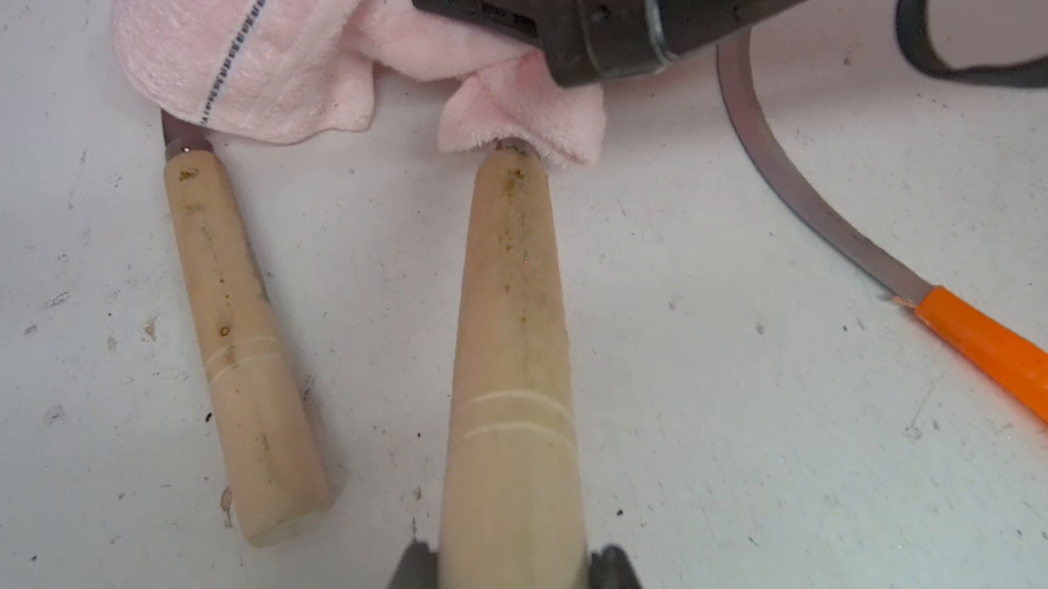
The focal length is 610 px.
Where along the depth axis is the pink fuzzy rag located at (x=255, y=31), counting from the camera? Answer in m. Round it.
0.20 metres.
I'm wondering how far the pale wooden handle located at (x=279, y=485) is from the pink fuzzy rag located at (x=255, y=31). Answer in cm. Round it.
13 centimetres.
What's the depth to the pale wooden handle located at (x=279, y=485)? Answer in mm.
159 millimetres.
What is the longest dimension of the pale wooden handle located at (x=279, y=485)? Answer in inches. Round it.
5 inches.
